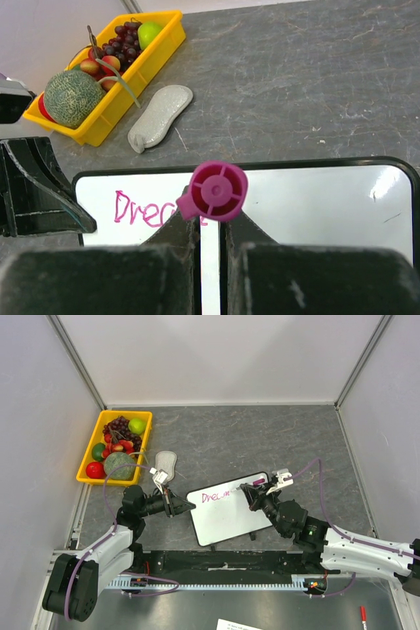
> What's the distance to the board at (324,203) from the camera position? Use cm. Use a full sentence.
Along the camera's viewing axis, the board at (324,203) is 19.5 centimetres out.
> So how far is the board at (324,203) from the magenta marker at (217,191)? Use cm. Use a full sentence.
From the board at (324,203) to the magenta marker at (217,191) it is 13.9 centimetres.
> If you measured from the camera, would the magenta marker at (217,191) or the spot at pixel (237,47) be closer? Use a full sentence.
Between the magenta marker at (217,191) and the spot at pixel (237,47), the lens is nearest to the magenta marker at (217,191).
